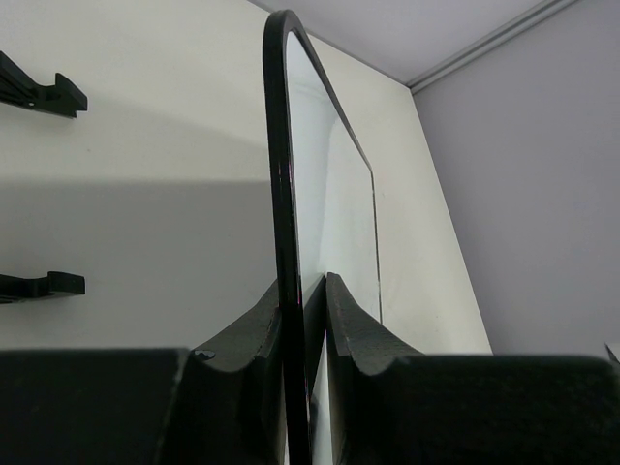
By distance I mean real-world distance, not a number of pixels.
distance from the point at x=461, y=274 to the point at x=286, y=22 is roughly 80.3 cm
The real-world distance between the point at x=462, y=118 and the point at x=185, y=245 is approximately 80.2 cm.
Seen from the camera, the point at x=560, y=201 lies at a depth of 79.8 cm.
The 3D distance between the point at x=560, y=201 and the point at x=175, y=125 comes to 78.5 cm.
